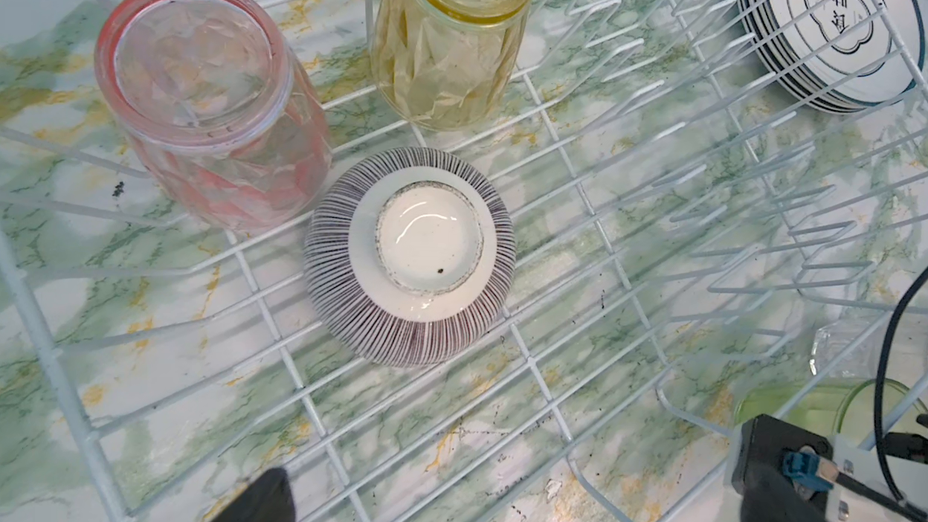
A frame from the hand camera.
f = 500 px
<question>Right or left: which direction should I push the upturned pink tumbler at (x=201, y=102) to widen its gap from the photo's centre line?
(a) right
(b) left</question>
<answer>(b) left</answer>
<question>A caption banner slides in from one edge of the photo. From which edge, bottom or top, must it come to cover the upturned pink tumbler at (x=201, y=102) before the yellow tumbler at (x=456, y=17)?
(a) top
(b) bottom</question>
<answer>(b) bottom</answer>
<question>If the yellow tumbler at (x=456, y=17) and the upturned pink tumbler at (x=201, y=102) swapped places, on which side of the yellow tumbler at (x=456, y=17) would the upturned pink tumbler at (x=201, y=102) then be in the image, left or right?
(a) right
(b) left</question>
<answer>(a) right</answer>
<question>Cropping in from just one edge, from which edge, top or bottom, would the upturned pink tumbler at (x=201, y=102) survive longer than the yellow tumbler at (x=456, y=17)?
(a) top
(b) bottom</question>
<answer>(a) top</answer>
